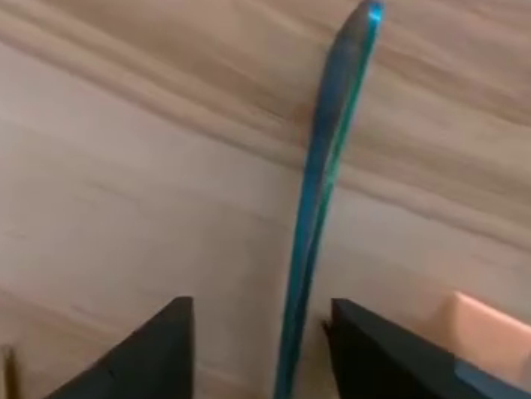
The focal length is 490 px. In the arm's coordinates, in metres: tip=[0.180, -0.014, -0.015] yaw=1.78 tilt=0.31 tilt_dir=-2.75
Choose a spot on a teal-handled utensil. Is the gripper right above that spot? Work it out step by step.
Teal-handled utensil: at (316, 201)
Going straight down, the gripper lands at: (269, 311)
Offset right in the picture ≈ 0.010 m
Offset up in the picture ≈ 0.024 m
Picture right, in the arm's axes = (cos(yaw), sin(yaw)) = (cos(1.78), sin(1.78)) = (-0.208, 0.978)
Picture up, in the arm's axes = (-sin(yaw), cos(yaw)) = (-0.978, -0.208)
Move = offset right × picture right + offset up × picture up = 0.010 × (-0.208, 0.978) + 0.024 × (-0.978, -0.208) = (-0.026, 0.005) m
Target = tip + move = (0.180, -0.014) + (-0.026, 0.005) = (0.154, -0.009) m
Distance to move = √((-0.026)² + 0.005²) = 0.026 m
Lined up (within 0.02 m)? 0.026 ≥ 0.02, so no
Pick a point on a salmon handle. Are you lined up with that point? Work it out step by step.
Salmon handle: at (492, 330)
Going straight down, the gripper lands at: (269, 311)
Offset right in the picture ≈ 0.049 m
Offset up in the picture ≈ -0.003 m
Picture right, in the arm's axes = (cos(yaw), sin(yaw)) = (cos(1.78), sin(1.78)) = (-0.208, 0.978)
Picture up, in the arm's axes = (-sin(yaw), cos(yaw)) = (-0.978, -0.208)
Move = offset right × picture right + offset up × picture up = 0.049 × (-0.208, 0.978) + (-0.003) × (-0.978, -0.208) = (-0.007, 0.049) m
Target = tip + move = (0.180, -0.014) + (-0.007, 0.049) = (0.173, 0.035) m
Distance to move = √((-0.007)² + 0.049²) = 0.049 m
Lined up (within 0.02 m)? 0.049 ≥ 0.02, so no
